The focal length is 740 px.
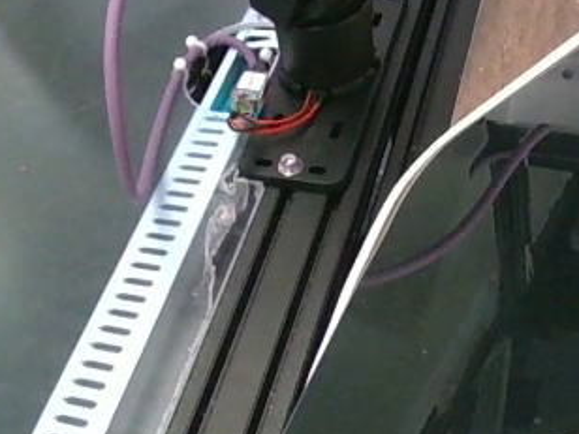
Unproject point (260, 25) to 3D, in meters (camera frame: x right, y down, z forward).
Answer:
(-0.021, -0.141, 0.556)

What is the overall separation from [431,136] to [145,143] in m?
0.19

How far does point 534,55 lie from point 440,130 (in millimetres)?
94

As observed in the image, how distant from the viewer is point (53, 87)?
21.69 inches

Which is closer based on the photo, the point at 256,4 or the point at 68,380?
the point at 68,380

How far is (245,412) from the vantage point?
14.67 inches

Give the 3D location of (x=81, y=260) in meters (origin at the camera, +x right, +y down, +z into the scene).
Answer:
(-0.124, 0.027, 0.448)

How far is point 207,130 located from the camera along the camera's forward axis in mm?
499

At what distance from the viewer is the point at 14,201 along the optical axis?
487 millimetres

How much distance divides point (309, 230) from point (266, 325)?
0.07 meters

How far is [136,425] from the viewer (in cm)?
37.6

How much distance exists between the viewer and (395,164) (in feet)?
1.52

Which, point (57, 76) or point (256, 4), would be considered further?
point (57, 76)

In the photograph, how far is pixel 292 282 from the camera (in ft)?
1.36

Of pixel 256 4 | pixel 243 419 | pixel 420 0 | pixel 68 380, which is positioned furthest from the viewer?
pixel 420 0

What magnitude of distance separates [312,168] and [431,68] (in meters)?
0.13

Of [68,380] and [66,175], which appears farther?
[66,175]

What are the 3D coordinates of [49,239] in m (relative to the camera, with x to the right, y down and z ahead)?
(-0.147, 0.015, 0.462)

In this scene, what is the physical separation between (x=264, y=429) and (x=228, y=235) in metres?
0.12

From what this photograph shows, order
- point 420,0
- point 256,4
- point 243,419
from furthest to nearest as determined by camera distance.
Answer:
point 420,0
point 256,4
point 243,419

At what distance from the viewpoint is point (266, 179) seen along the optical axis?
1.504ft

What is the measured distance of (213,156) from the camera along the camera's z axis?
0.48 meters
